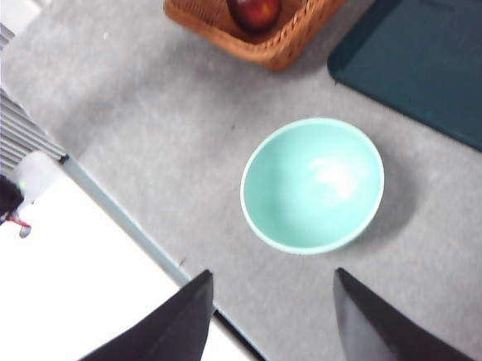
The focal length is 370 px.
Which side would I find the dark red fruit on relative to my fingers, left or right?
Left
Which way, up or down in the wrist camera picture, should the jaws move so they point straight at the dark red fruit?
Up
how much up/down does the arm need to go, in the gripper's own frame, to face the basket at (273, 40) straight on
(in cm) A rough figure will do.
8 cm up
